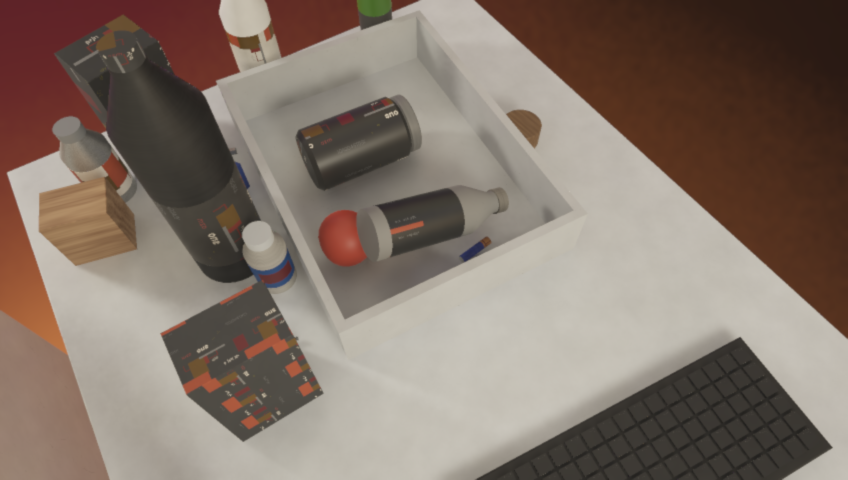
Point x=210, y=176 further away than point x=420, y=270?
No
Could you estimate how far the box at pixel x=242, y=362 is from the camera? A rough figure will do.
0.46 m
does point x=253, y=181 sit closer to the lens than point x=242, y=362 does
No
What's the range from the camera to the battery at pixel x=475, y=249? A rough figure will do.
0.69 m
